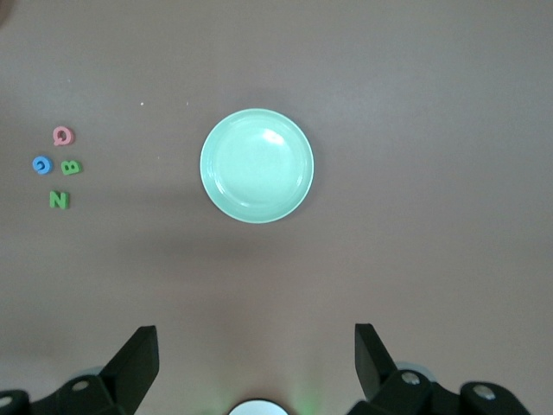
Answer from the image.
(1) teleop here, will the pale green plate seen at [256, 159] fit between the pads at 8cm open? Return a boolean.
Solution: False
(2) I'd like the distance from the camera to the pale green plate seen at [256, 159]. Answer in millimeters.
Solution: 600mm
